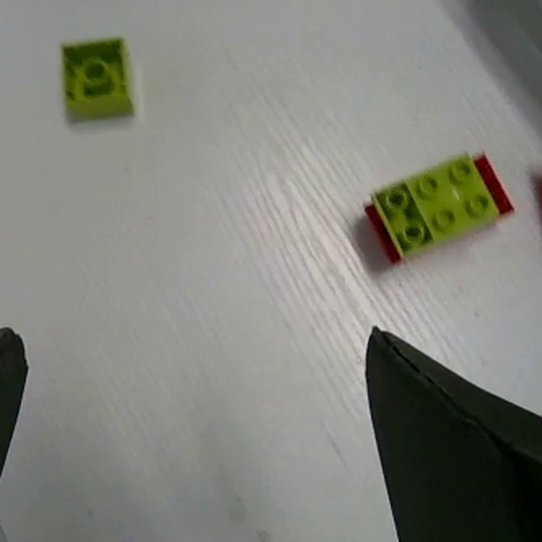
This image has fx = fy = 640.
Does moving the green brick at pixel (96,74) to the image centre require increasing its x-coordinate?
yes
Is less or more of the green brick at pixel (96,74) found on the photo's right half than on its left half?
less
